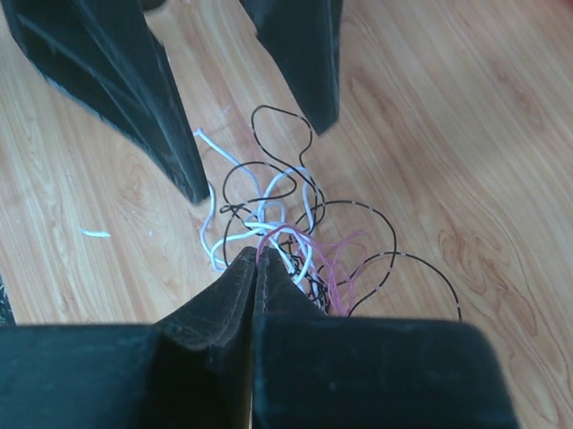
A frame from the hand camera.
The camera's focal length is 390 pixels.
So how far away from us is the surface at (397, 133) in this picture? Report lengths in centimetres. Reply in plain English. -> About 26.9cm.
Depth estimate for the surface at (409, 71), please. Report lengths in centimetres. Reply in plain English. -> Looks like 27.0cm.
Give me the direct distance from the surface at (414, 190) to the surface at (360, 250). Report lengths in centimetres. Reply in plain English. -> Straight line: 5.5cm.
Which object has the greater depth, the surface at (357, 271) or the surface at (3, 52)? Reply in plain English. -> Looks like the surface at (3, 52).
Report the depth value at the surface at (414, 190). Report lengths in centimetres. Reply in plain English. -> About 26.4cm from the camera.
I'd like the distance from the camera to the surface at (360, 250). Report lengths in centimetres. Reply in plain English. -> I'd say 27.0cm.
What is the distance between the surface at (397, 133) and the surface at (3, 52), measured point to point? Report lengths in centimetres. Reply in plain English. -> I get 38.4cm.
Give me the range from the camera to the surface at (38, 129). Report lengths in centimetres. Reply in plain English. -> 34.6cm, roughly.
